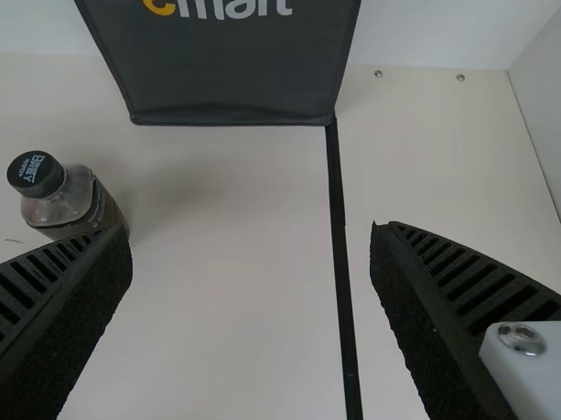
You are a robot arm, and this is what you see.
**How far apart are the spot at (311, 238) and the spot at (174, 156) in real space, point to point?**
223 millimeters.

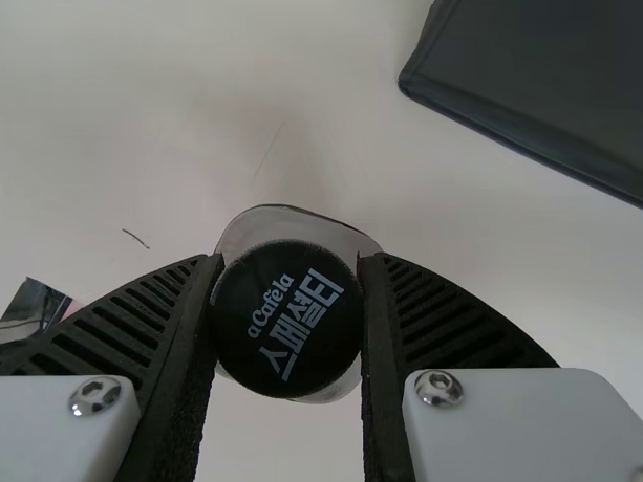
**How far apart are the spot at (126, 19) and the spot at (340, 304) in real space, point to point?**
307 millimeters.

